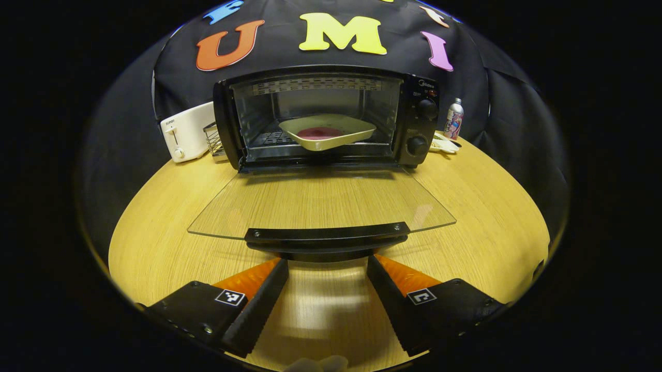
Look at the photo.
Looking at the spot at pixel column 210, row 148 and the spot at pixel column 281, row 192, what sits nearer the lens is the spot at pixel column 281, row 192.
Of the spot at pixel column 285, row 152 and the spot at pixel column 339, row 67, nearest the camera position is the spot at pixel column 339, row 67.
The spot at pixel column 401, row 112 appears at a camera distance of 19.6 centimetres.
